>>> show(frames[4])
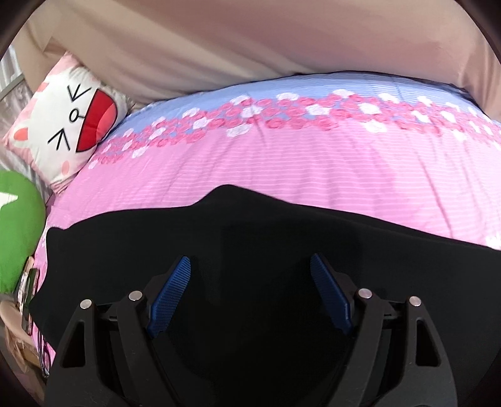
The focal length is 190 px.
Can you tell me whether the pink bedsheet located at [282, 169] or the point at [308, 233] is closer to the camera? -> the point at [308, 233]
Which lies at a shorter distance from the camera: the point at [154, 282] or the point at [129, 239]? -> the point at [154, 282]
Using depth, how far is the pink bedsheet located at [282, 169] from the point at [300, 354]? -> 16.6 centimeters
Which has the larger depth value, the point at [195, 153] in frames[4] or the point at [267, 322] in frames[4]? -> the point at [195, 153] in frames[4]
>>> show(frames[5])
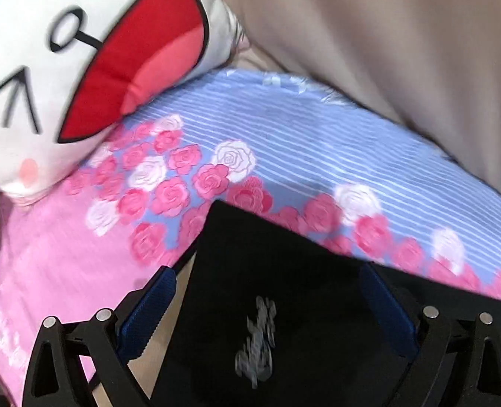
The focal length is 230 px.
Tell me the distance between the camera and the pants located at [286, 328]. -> 11.1 centimeters
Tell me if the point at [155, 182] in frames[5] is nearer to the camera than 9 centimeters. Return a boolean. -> false
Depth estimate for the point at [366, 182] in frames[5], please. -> 16.3 centimeters
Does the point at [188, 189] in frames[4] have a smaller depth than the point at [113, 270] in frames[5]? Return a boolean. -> false
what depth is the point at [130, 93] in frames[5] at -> 18.0 centimeters
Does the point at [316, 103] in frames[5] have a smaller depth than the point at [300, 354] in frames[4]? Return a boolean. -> false
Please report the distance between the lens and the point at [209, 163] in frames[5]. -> 18.3 centimeters
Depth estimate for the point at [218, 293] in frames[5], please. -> 12.1 centimeters
